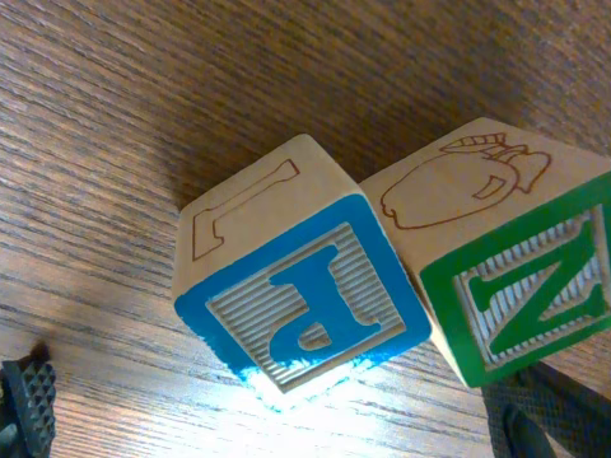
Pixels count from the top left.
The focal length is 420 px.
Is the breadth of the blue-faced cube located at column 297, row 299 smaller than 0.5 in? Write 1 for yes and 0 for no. 0
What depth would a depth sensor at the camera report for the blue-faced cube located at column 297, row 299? 2.3 in
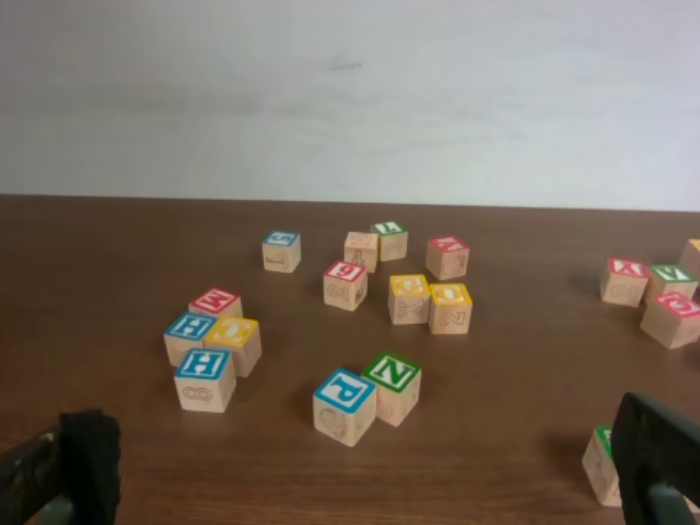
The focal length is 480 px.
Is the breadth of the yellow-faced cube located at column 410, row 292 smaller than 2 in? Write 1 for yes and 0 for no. 1
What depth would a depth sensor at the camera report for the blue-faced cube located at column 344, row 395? 11.4 in
